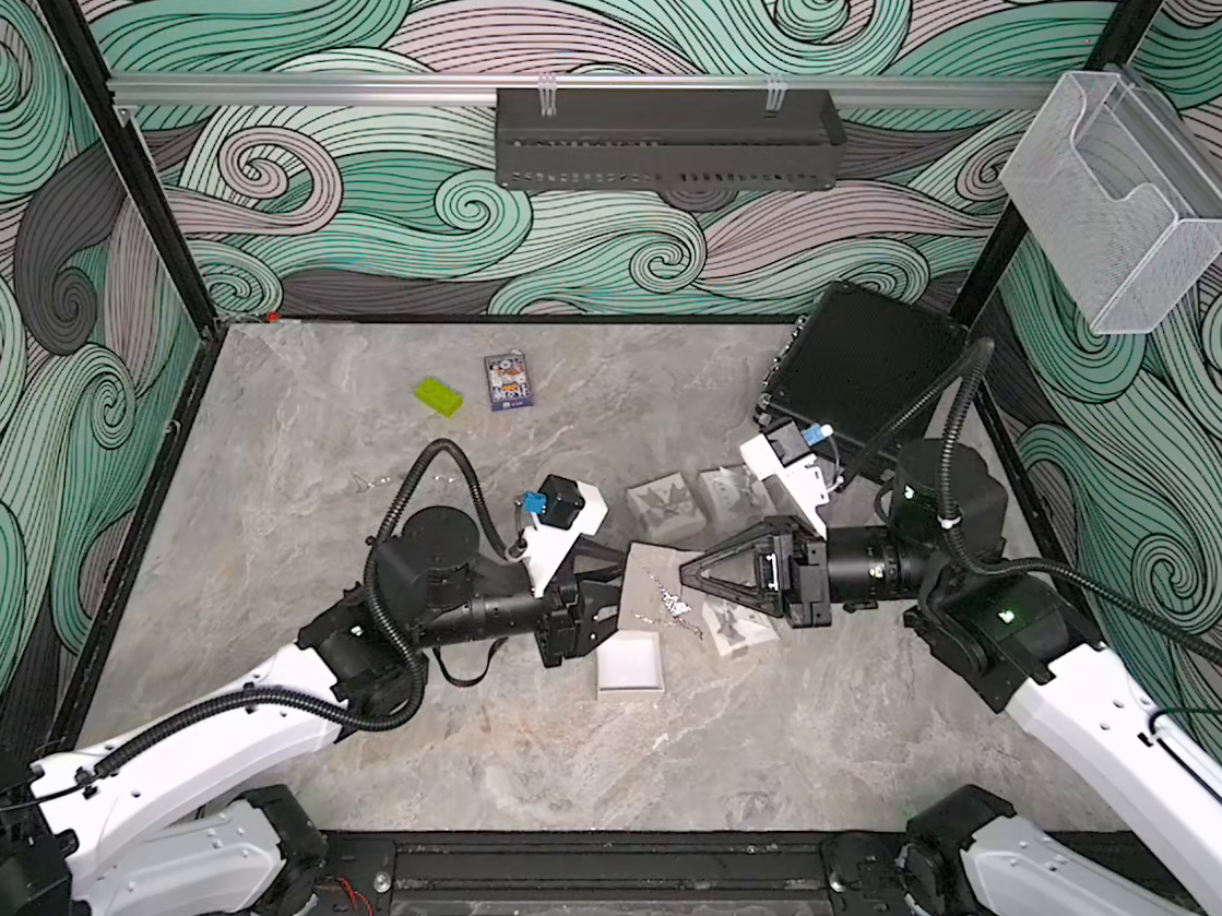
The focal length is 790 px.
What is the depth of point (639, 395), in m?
1.152
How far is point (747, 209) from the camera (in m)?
1.137
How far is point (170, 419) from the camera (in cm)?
117.4
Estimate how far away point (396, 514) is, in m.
0.565
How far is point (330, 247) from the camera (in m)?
1.166
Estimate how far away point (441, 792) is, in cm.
80.6
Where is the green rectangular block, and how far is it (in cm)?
(432, 391), 112.0 cm
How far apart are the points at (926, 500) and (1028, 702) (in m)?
0.136
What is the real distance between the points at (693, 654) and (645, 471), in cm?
25.1
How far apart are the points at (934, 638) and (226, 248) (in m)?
1.050
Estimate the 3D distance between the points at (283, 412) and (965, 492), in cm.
88.6
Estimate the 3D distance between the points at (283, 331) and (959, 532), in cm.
99.5
